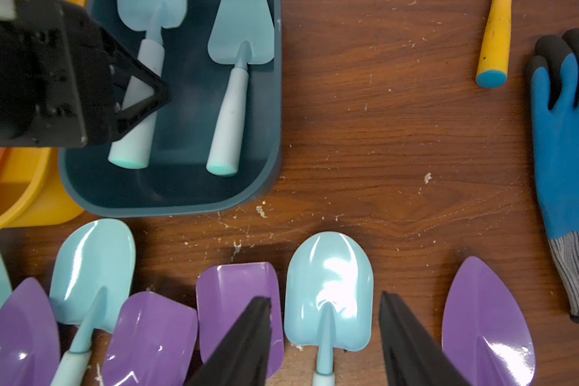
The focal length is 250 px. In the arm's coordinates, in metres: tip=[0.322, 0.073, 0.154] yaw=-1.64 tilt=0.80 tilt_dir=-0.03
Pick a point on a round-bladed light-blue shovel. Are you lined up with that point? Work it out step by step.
Round-bladed light-blue shovel: at (329, 283)
Spot straight below the gripper: (326, 284)
Gap right in the picture ≈ 0.003 m
Gap up in the picture ≈ 0.000 m
Picture right, in the arm's axes = (cos(yaw), sin(yaw)) = (cos(-1.64), sin(-1.64)) = (-0.069, -0.998)
Picture up, in the arm's axes = (-sin(yaw), cos(yaw)) = (0.998, -0.069)
Move = gap right × picture right + gap up × picture up = 0.003 × (-0.069, -0.998) + 0.000 × (0.998, -0.069) = (0.000, -0.003) m
Goal = tip + move = (0.322, 0.073) + (0.000, -0.003) = (0.322, 0.070) m
Length of the move = √(0.000² + (-0.003)²) = 0.003 m
Lined up (within 0.02 m)? 0.003 < 0.02, so yes
